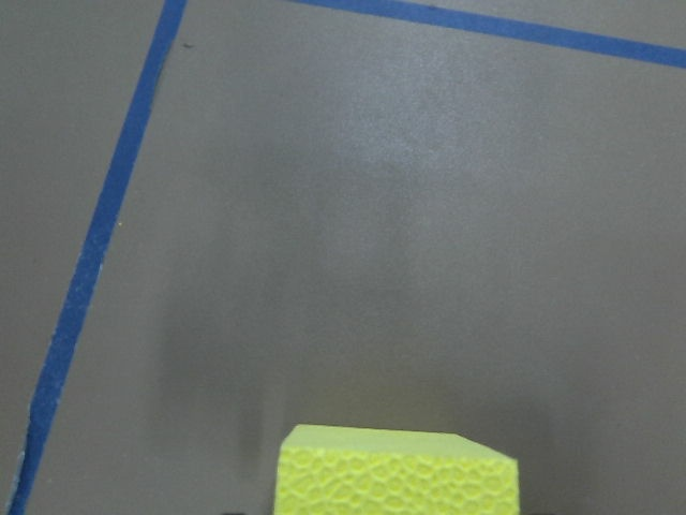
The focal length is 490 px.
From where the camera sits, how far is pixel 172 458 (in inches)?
7.21

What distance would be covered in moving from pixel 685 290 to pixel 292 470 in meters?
0.178

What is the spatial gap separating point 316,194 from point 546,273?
0.101 meters

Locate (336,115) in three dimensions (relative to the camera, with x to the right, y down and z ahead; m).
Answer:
(-0.003, -0.062, 0.220)

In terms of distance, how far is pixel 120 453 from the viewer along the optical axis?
183mm

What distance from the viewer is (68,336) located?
0.193 metres

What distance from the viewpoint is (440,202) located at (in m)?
0.211

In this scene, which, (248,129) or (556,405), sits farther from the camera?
(248,129)

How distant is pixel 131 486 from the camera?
18.0cm

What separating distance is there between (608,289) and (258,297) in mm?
144

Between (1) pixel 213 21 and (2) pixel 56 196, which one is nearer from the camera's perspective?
(2) pixel 56 196

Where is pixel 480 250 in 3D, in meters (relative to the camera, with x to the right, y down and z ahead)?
(0.057, -0.002, 0.207)

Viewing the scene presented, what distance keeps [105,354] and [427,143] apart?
159mm

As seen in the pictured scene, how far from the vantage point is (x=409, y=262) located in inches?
8.05

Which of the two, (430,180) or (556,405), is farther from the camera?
(430,180)

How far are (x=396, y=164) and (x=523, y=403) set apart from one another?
11.0 centimetres

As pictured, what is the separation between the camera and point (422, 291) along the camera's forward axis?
0.202m

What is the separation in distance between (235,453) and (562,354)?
13.3 cm

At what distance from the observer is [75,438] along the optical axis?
0.603 feet

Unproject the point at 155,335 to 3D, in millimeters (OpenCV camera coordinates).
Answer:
(-74, 31, 194)

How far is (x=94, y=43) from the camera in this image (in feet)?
0.741
